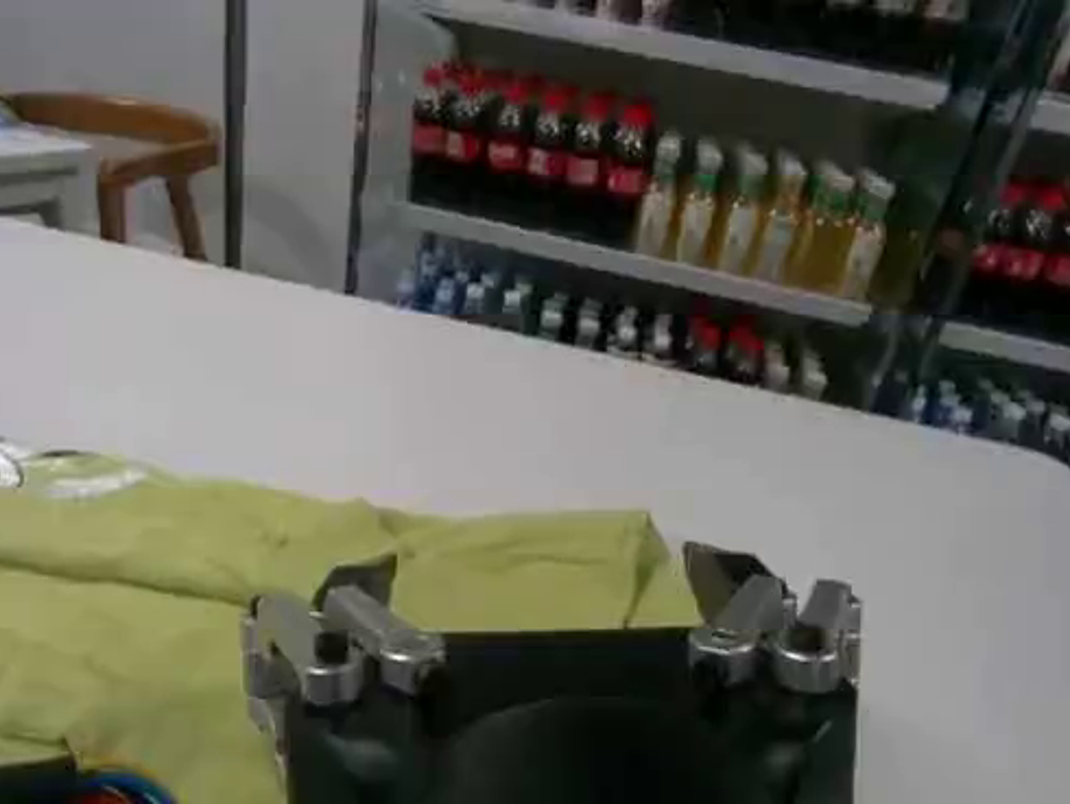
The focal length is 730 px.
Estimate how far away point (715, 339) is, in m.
1.34
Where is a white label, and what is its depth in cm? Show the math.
Position in the image: (865, 247)
Opposite edges: (849, 298), (872, 229)
Apparent size = sqrt((872 - 849)^2 + (298 - 229)^2) = 73 px
Actual size: about 11.9 cm
Distance from the camera = focal length * actual size / apparent size = 730 * 11.9 / 73 = 119.0 cm
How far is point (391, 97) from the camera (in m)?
1.83
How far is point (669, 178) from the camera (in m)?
1.25
